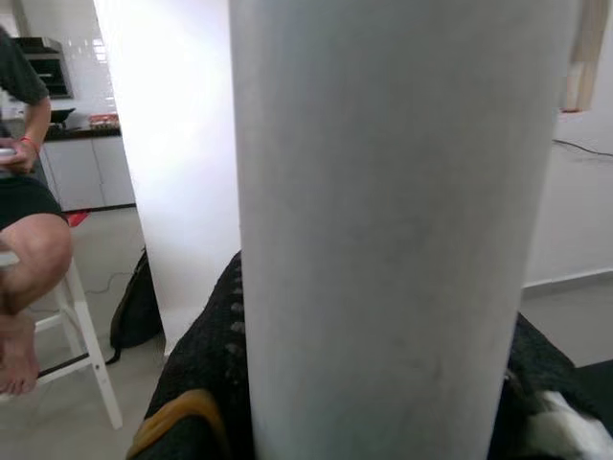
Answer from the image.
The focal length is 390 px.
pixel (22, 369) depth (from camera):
1.089 meters
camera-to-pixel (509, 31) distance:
0.045 meters
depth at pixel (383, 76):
0.046 meters
